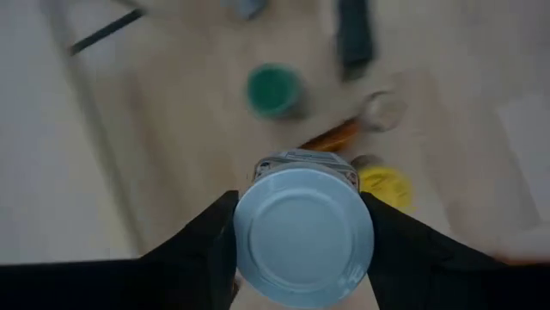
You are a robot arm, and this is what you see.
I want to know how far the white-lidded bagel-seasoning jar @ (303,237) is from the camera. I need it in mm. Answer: It's roughly 86 mm from the lens.
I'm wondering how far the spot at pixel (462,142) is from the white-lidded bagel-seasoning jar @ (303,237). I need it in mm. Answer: It's about 296 mm.
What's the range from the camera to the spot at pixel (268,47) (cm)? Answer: Depth: 34.1 cm.
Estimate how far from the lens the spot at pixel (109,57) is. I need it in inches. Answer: 15.3 in or so.
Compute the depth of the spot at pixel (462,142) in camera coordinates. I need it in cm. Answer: About 30.3 cm from the camera.
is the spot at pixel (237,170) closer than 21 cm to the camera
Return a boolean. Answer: false
